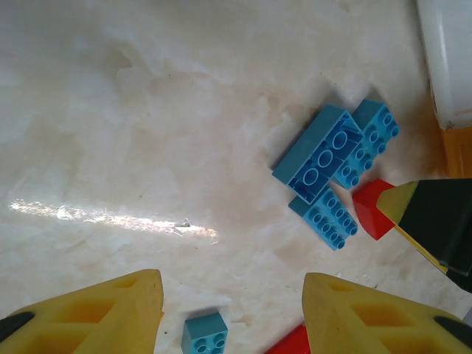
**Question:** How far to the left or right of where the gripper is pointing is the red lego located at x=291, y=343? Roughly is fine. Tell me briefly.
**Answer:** Roughly 6cm right for the red lego located at x=291, y=343.

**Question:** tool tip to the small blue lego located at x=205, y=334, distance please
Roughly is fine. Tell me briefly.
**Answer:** I'd put it at 16cm.

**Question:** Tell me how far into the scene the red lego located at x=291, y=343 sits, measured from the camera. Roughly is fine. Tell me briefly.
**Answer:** The depth is 31cm.

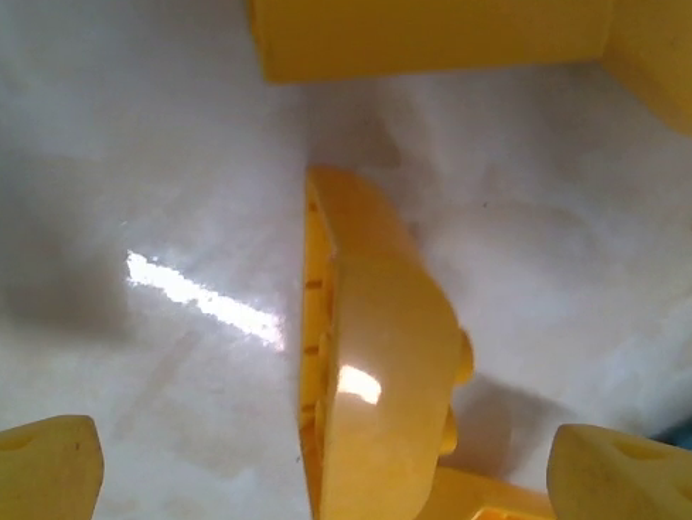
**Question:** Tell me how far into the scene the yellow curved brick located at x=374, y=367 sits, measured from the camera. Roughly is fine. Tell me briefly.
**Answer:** The depth is 8cm.

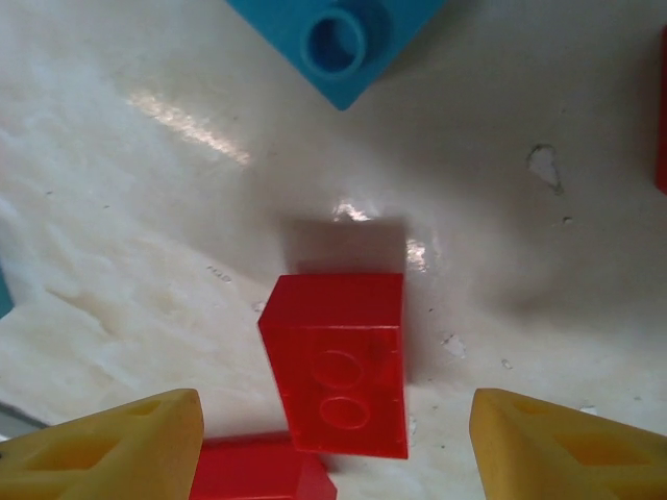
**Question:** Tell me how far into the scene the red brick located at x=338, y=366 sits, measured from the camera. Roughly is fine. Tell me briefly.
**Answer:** The depth is 10cm.

